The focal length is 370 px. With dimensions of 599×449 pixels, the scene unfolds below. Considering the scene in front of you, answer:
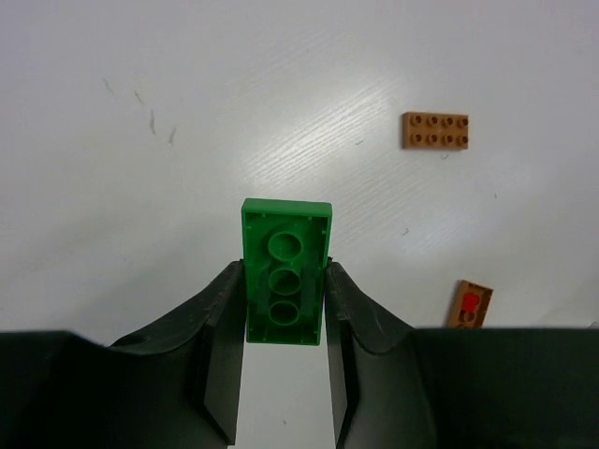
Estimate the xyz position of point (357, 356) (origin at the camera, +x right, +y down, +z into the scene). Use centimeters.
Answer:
(1.0, 2.3, 6.3)

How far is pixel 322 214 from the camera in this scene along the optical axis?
0.413 ft

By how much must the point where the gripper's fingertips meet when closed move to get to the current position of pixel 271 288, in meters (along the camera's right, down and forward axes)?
(-0.005, 0.005, -0.011)

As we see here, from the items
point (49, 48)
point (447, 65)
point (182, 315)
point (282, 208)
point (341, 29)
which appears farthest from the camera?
point (447, 65)

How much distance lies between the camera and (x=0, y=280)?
0.260 m

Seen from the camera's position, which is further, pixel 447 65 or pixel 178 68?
pixel 447 65

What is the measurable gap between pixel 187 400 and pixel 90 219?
24.6 centimetres

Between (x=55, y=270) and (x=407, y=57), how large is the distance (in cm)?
33.8

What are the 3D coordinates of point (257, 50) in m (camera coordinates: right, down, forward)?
(-0.036, -0.141, 0.294)

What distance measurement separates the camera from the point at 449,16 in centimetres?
33.6

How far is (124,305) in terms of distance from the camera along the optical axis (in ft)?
0.926

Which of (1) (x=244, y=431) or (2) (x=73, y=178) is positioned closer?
(2) (x=73, y=178)

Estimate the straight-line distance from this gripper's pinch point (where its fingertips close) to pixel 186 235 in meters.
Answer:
0.165

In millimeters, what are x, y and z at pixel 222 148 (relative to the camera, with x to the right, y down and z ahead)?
(-64, -61, 293)

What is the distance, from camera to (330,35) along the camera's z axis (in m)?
0.309

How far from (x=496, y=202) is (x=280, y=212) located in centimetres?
31.0

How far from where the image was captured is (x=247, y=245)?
0.135 meters

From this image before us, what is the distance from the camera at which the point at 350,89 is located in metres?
0.316

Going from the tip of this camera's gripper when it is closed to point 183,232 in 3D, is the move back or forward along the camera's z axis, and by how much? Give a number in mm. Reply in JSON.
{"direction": "forward", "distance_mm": 140}

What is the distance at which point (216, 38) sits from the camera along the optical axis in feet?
0.938

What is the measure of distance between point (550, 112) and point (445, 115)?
0.436 feet

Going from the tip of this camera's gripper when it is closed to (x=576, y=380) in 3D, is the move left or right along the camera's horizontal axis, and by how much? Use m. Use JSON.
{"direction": "right", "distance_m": 0.030}

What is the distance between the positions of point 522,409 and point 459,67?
375mm

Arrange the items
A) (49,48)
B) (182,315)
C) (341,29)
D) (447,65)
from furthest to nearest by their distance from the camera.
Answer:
(447,65) > (341,29) > (49,48) > (182,315)

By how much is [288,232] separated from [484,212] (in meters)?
0.295

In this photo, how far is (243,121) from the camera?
29.5 centimetres

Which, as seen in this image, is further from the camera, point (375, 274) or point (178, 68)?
point (375, 274)
